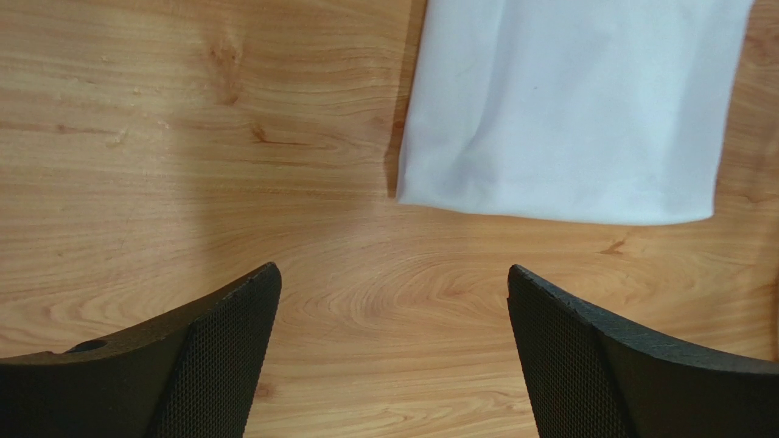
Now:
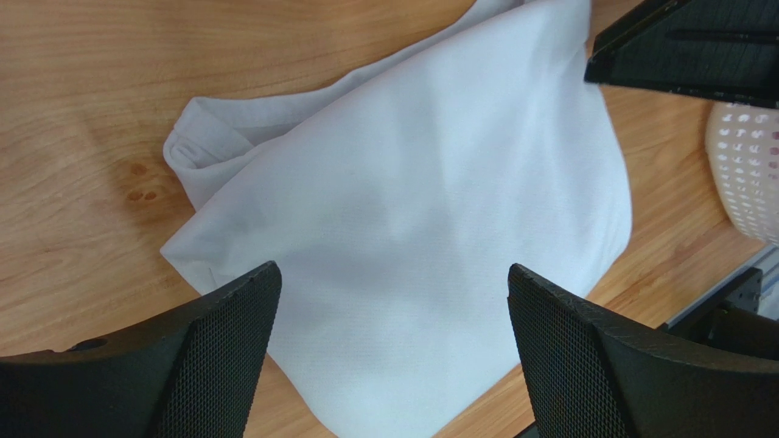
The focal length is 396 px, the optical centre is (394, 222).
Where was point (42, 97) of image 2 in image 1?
[389, 37]
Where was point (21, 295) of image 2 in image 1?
[305, 161]
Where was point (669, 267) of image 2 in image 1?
hidden
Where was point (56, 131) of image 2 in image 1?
[384, 61]
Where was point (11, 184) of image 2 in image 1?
[343, 83]
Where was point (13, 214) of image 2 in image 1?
[332, 104]
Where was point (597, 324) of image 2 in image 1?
on the gripper
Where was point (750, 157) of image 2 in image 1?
out of view
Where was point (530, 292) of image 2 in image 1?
on the gripper
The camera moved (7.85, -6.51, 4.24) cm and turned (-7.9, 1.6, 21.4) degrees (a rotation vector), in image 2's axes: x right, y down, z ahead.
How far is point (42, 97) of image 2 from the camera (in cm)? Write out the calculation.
Match in image 1: (389, 37)
Lens distortion: small
Without the rotation = (389, 37) rotated by (7.9, -1.6, -21.4) degrees = (294, -16)
Shift in x = 294 − 42 = 252 px
Pixels from centre = 294 − 394 = -100 px
Depth = (focal length × move right − pixels from centre × move ahead) ÷ shift = (396 × 7.85 − (-100) × 4.24) ÷ 252 = (3108.6 − (-424)) ÷ 252 = 3532.6 ÷ 252 = 14.0 cm
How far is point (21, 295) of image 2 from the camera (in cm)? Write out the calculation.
Match in image 1: (305, 161)
Lens distortion: small
Without the rotation = (305, 161) rotated by (7.9, -1.6, -21.4) degrees = (264, 145)
Shift in x = 264 − 21 = 243 px
Pixels from centre = 264 − 394 = -130 px
Depth = (focal length × move right − pixels from centre × move ahead) ÷ shift = (396 × 7.85 − (-130) × 4.24) ÷ 243 = (3108.6 − (-551.2)) ÷ 243 = 3659.8 ÷ 243 = 15.1 cm
